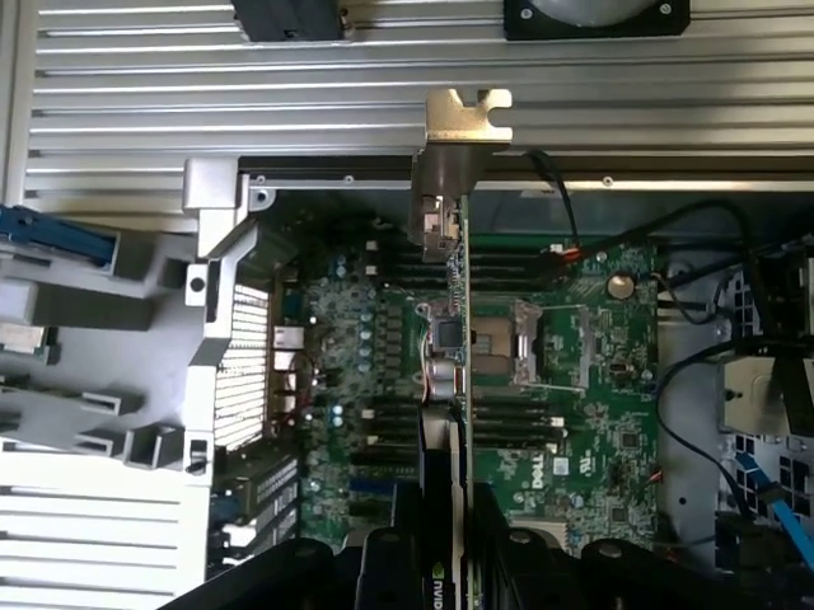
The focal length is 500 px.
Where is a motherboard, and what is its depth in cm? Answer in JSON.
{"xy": [557, 346], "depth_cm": 40.2}
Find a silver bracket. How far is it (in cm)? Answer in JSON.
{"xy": [462, 136], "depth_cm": 11.9}
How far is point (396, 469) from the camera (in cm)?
40.6
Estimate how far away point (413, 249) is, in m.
0.417
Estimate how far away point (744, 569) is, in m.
0.313
